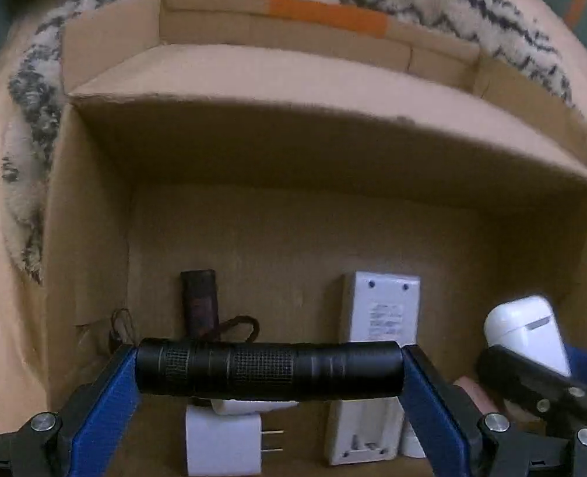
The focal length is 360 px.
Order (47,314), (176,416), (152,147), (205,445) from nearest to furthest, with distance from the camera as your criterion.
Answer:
(47,314) < (152,147) < (205,445) < (176,416)

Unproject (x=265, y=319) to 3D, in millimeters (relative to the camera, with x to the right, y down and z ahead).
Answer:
(-16, 48, 210)

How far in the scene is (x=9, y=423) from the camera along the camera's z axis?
15.7 cm

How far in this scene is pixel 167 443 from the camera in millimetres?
183

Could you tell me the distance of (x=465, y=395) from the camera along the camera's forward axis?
82mm

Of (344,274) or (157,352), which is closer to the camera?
(157,352)

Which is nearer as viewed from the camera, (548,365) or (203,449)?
(548,365)

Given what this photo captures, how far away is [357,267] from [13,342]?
23.7 cm

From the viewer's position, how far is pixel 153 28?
216 millimetres

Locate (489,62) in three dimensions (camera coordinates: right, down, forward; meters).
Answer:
(0.184, -0.163, 0.270)

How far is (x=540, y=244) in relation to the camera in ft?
0.707

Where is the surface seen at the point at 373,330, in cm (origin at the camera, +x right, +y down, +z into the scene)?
(4.8, 5.3, 20.3)

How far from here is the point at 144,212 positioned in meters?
0.202

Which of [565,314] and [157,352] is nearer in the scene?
[157,352]

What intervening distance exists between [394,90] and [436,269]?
0.418ft

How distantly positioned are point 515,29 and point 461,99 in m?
0.233

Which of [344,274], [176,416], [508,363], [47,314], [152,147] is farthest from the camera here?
[344,274]

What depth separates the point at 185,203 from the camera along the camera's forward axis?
208 millimetres

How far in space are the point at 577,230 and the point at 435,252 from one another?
4.16 inches

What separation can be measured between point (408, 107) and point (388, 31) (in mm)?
170

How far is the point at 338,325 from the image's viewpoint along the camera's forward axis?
0.720 feet

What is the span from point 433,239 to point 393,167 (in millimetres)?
89

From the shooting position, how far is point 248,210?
8.53 inches
